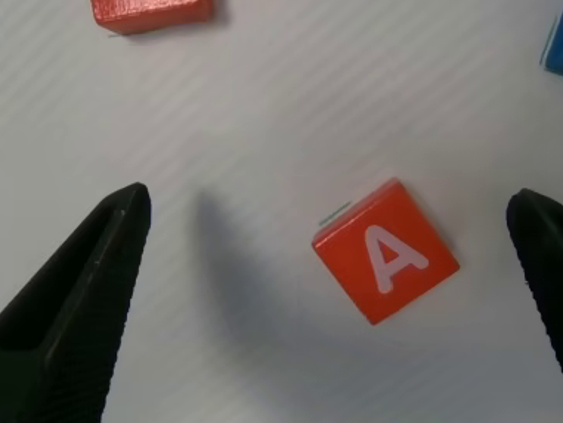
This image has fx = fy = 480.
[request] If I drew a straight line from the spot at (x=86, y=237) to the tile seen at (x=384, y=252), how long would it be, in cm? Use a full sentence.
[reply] The distance of the spot at (x=86, y=237) from the tile seen at (x=384, y=252) is about 7.5 cm.
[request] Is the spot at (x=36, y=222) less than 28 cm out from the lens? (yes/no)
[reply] yes
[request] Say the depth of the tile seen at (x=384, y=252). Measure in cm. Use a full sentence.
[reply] The tile seen at (x=384, y=252) is at a depth of 12.9 cm.
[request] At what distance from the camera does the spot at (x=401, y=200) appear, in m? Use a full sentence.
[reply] The camera is separated from the spot at (x=401, y=200) by 0.127 m.
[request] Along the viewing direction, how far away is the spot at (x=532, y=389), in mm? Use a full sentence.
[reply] From the viewpoint of this photo, the spot at (x=532, y=389) is 146 mm away.
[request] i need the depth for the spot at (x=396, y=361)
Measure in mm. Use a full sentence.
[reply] The estimated depth of the spot at (x=396, y=361) from the camera is 149 mm.
